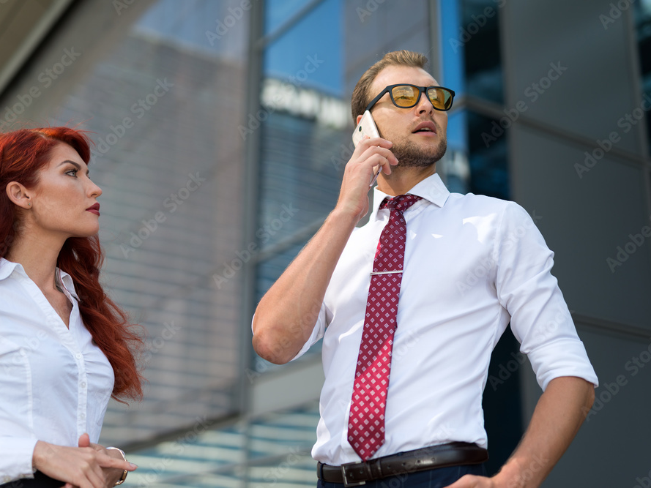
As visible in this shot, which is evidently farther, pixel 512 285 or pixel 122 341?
pixel 122 341

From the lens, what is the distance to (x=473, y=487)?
1864 millimetres

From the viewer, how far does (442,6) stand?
585 centimetres

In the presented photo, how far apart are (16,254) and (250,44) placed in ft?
23.8

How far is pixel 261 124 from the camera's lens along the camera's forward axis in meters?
8.99

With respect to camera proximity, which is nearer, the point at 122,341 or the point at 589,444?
the point at 122,341

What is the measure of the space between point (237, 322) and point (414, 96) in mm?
6630

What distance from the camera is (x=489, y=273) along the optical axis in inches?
90.3

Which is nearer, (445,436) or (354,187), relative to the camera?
(445,436)

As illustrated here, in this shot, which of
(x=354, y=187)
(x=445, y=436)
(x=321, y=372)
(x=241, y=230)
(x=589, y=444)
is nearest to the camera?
(x=445, y=436)

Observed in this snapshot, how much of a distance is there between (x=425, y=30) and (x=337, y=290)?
3.92 m

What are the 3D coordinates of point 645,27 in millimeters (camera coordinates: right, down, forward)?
(2844, -1926, 6783)

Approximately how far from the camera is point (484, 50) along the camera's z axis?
19.3ft

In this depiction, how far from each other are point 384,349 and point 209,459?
24.5 feet

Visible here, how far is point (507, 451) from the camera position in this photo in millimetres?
5145

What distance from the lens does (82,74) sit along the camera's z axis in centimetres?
1186

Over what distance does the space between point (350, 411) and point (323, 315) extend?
45 centimetres

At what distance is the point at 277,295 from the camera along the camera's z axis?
2.32 metres

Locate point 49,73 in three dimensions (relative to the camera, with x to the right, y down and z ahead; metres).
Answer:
(-4.30, -2.66, 11.84)

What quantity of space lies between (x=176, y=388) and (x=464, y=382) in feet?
26.4

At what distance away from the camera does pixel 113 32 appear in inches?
455

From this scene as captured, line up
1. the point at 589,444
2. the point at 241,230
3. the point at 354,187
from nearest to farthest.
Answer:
the point at 354,187, the point at 589,444, the point at 241,230

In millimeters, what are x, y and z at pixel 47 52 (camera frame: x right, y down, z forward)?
(-4250, -2930, 11626)
